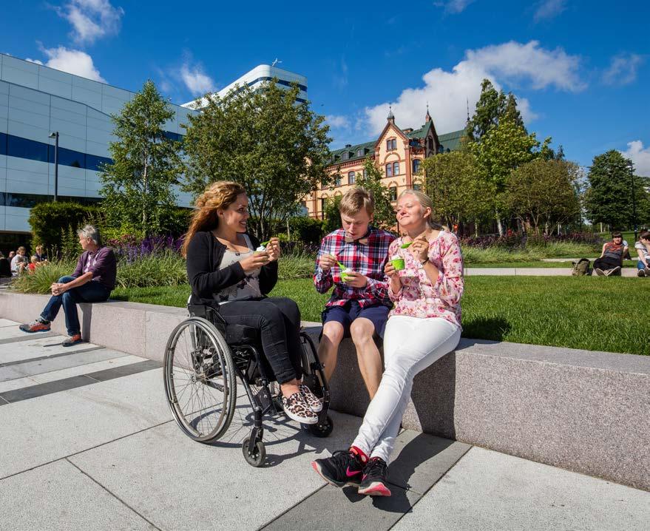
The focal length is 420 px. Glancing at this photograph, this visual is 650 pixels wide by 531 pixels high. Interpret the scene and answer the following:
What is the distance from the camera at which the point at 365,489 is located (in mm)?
2014

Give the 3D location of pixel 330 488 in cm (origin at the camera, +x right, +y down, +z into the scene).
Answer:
(3, 117, 222)

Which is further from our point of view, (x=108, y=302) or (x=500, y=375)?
(x=108, y=302)

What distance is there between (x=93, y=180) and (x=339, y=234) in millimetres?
36360

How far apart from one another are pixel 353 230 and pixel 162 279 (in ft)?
24.2

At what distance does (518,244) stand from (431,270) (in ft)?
84.0

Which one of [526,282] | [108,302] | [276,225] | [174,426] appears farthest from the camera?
[276,225]

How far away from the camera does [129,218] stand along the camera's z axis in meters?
17.8

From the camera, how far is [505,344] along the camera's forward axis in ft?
9.39

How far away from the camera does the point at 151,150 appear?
744 inches

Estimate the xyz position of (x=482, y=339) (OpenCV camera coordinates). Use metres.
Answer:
(1.16, 0.55, 3.12)

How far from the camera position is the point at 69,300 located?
5.81m

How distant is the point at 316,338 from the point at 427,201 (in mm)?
1380

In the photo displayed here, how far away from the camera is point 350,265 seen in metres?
3.32

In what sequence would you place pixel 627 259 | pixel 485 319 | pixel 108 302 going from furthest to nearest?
pixel 627 259
pixel 108 302
pixel 485 319

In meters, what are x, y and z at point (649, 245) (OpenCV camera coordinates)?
(7.67, -0.46, 10.01)

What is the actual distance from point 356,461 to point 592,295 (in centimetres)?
509

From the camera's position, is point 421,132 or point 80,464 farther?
point 421,132

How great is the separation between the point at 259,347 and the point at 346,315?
760 mm

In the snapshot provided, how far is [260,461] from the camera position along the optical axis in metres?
2.39

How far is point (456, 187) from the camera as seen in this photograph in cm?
2656

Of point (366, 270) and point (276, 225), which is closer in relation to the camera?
point (366, 270)

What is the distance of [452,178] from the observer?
87.2ft
